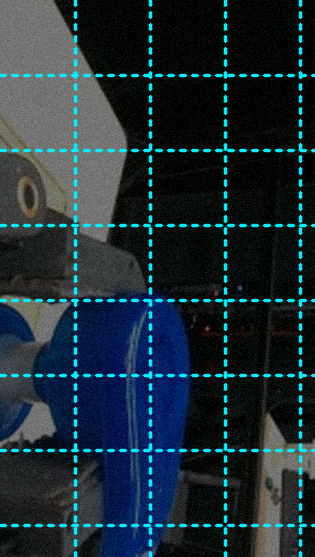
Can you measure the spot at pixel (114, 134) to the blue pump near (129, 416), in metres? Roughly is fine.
0.7
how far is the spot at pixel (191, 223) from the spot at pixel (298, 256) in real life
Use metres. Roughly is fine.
0.4
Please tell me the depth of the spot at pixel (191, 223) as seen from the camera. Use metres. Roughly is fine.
1.8
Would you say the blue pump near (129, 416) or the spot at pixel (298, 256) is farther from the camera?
spot at pixel (298, 256)
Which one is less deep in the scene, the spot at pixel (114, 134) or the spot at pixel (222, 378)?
spot at pixel (114, 134)
